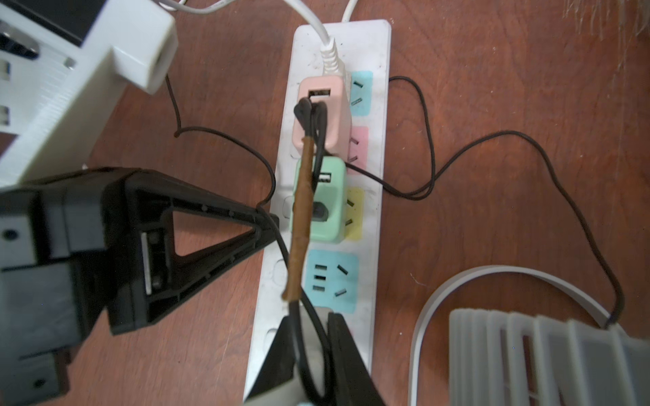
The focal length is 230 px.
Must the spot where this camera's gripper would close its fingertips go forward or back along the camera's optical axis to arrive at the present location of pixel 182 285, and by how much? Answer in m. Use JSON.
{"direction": "forward", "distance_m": 0.023}

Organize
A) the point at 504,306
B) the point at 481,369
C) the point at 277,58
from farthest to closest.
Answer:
the point at 277,58 > the point at 504,306 > the point at 481,369

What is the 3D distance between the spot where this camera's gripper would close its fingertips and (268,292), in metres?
0.071

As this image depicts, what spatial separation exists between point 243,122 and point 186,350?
18.7cm

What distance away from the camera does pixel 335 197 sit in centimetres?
10.9

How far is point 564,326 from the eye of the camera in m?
0.074

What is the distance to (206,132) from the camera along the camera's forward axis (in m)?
0.217

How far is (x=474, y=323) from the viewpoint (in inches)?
3.60

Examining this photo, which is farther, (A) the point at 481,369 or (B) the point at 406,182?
(B) the point at 406,182

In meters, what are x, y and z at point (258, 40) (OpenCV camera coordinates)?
(-0.059, -0.151, 0.228)

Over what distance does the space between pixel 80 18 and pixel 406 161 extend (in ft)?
0.655

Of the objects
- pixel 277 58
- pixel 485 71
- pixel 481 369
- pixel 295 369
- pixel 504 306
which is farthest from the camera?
pixel 277 58

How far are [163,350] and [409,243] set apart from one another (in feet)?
0.698

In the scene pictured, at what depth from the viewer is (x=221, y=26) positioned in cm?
23.9

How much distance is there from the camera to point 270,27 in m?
0.229

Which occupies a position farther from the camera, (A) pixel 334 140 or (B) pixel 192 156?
(B) pixel 192 156

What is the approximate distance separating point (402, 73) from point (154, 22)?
0.178m

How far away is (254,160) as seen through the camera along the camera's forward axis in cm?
20.4

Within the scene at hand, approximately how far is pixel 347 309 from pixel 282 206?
8.2 cm

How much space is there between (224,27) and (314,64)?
0.133 m

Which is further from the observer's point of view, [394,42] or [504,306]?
[394,42]

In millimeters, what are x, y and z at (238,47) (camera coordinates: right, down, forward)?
(-80, -145, 230)

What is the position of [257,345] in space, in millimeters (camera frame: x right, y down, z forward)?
(-40, 89, 150)

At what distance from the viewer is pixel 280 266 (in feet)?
0.528

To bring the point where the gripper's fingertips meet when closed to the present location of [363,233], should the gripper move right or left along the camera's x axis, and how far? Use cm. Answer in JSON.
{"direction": "right", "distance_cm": 2.9}

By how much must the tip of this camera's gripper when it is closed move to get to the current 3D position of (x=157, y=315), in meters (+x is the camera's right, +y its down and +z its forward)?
(-0.078, 0.001, 0.015)

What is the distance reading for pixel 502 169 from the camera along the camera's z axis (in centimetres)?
17.2
